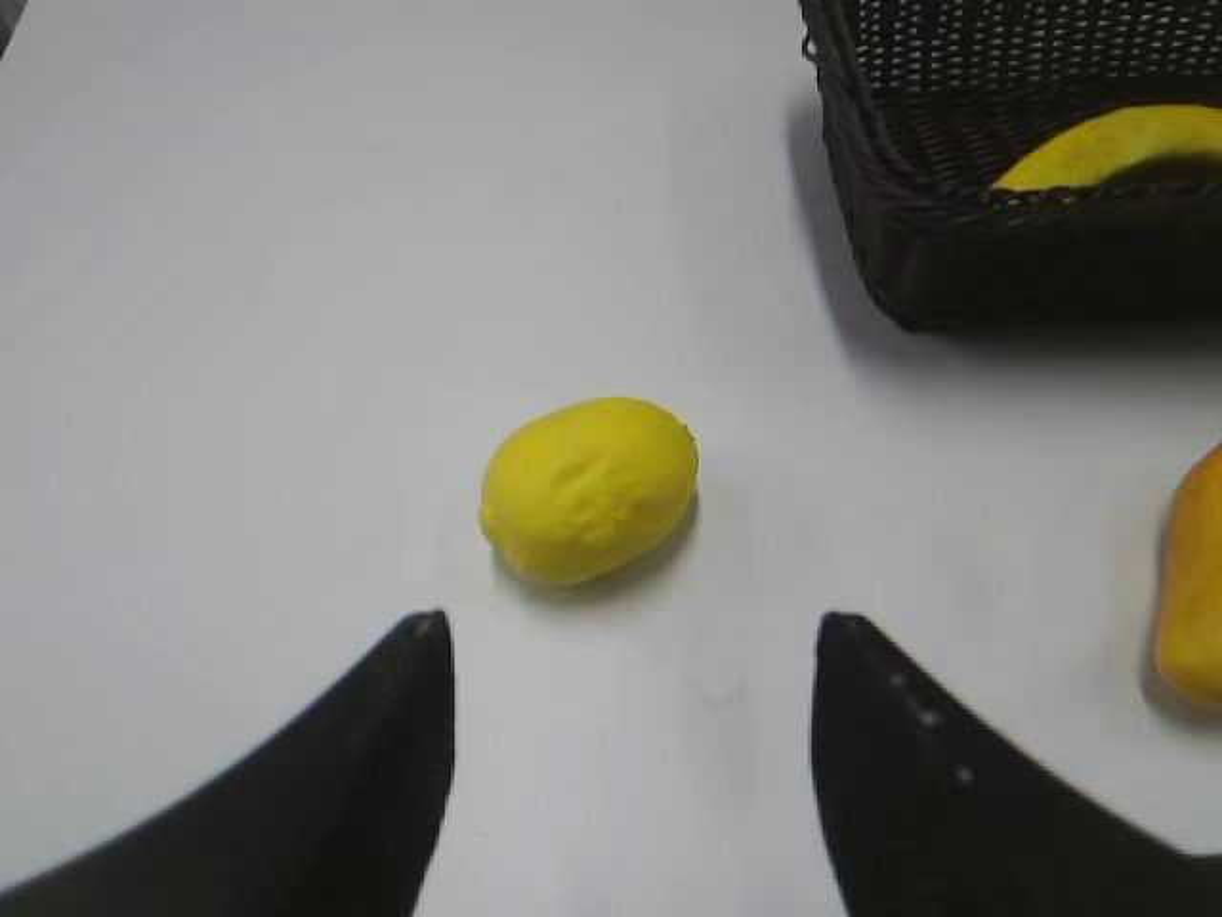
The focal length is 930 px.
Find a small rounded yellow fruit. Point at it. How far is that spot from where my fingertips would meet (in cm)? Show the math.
Where the fingertips would meet: at (633, 685), depth ~ 12.0 cm
Small rounded yellow fruit: at (589, 490), depth ~ 32.4 cm
Forward = object depth - fingertip depth = 32.4 - 12.0 = 20.4 cm
Right of the fingertips ~ -1.2 cm
Down from the fingertips ~ -1.2 cm
Distance = sqrt(forward**2 + right**2 + down**2) = sqrt(20.4**2 + (-1.2)**2 + (-1.2)**2) = 20.5 cm
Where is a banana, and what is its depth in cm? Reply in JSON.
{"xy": [1116, 149], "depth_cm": 40.7}
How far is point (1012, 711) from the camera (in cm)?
33.7
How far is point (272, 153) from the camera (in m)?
0.49
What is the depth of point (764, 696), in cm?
34.0
